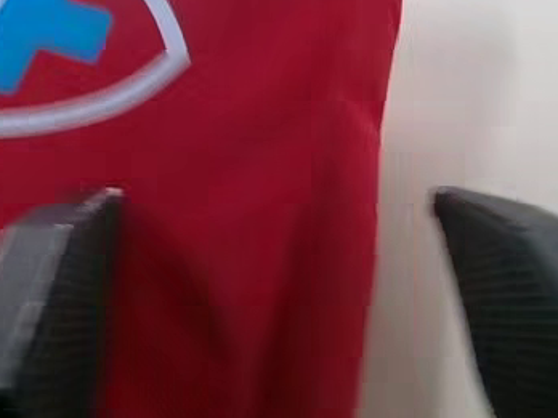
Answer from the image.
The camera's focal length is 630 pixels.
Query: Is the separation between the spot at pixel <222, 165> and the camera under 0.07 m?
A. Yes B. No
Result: B.
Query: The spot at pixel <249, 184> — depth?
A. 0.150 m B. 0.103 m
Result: B.
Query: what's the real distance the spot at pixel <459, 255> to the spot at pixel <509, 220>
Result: 0.016 m.
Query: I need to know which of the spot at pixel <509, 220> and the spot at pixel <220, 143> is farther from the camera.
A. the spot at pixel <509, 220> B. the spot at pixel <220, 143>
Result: B.
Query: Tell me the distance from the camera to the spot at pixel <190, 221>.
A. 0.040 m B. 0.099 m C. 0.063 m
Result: B.
